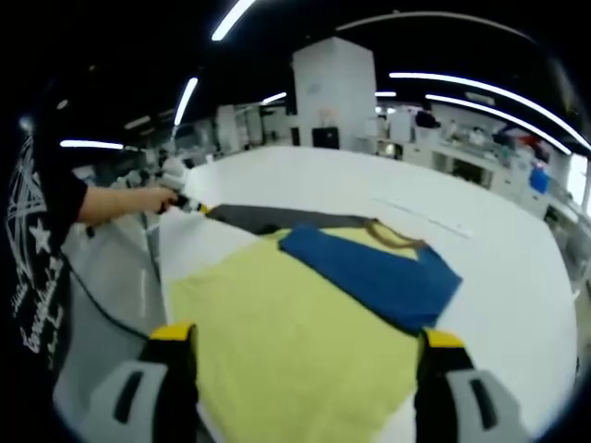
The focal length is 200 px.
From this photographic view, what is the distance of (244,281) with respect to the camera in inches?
11.87

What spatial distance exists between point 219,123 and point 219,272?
5.382 meters

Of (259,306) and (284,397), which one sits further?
(259,306)

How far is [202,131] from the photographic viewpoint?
406.0cm

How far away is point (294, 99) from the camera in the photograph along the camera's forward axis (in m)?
2.593

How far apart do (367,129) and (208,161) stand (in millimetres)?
2048

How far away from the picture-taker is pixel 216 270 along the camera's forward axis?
32.7cm

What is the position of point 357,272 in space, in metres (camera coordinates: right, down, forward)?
(0.085, 0.054, 0.293)

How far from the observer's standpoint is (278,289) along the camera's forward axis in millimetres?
284

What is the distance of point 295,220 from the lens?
453mm

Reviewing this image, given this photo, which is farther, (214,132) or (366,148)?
(214,132)

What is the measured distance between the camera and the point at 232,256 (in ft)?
1.187

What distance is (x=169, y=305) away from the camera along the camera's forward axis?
0.850 ft

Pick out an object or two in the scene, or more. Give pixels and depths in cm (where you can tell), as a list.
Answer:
- white pillar (337, 93): 224.9 cm
- yellow garment (277, 351): 20.0 cm
- blue sleeve (374, 273): 28.7 cm
- dark gray sleeve (277, 219): 46.7 cm
- white table (481, 240)

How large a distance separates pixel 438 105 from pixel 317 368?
6.379 meters

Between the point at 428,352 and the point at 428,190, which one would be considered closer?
the point at 428,352

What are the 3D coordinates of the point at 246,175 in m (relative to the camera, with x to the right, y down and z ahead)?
(-0.273, -0.298, 0.865)

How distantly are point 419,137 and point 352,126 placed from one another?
3.498 feet
